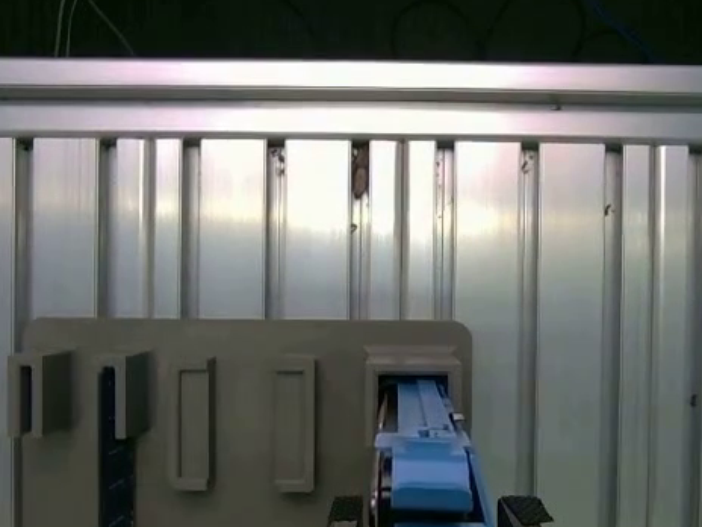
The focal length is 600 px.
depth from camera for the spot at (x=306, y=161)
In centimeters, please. about 28.9 centimeters
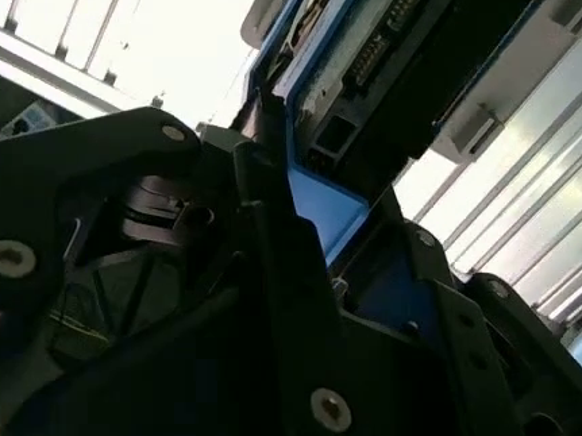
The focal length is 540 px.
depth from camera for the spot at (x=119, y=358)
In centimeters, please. about 6.7 centimeters
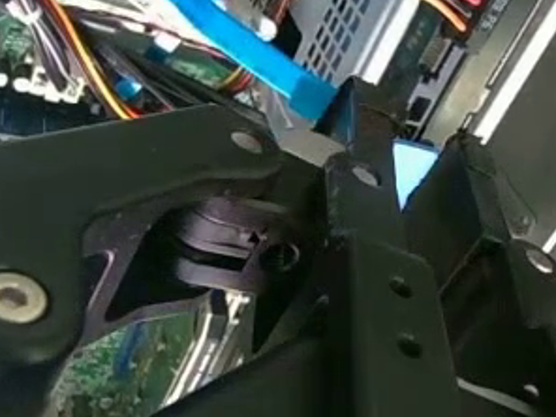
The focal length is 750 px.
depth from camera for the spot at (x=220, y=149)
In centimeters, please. about 10.6 centimeters
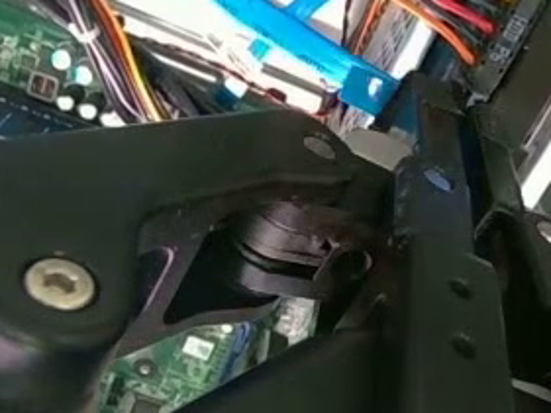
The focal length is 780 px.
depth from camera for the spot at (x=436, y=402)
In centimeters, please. about 7.1 centimeters
